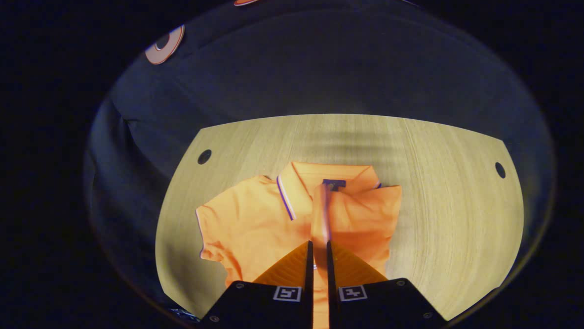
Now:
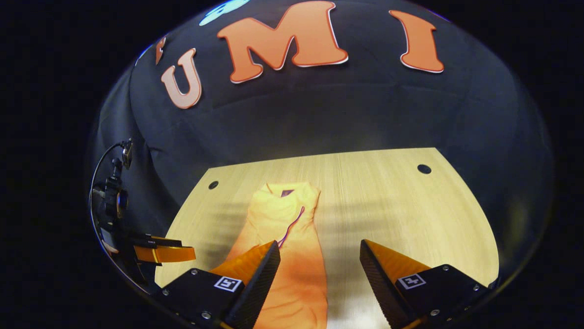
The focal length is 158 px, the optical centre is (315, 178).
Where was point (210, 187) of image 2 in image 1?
[200, 160]
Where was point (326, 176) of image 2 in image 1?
[395, 157]
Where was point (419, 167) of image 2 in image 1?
[496, 166]
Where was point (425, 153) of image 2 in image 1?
[497, 147]
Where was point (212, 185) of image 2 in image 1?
[203, 158]
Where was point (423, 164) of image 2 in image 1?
[499, 163]
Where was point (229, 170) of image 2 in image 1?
[228, 132]
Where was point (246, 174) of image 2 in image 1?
[254, 140]
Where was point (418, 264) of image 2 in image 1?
on the gripper
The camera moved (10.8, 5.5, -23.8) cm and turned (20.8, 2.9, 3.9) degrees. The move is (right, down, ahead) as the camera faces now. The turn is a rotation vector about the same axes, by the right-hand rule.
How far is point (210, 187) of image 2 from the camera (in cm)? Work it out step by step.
Same point in image 1: (200, 160)
Lens distortion: too large to triangulate
Depth by eye ≈ 58.1 cm
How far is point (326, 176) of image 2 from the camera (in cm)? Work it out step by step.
Same point in image 1: (395, 157)
Lens distortion: too large to triangulate
Depth by eye ≈ 51.9 cm
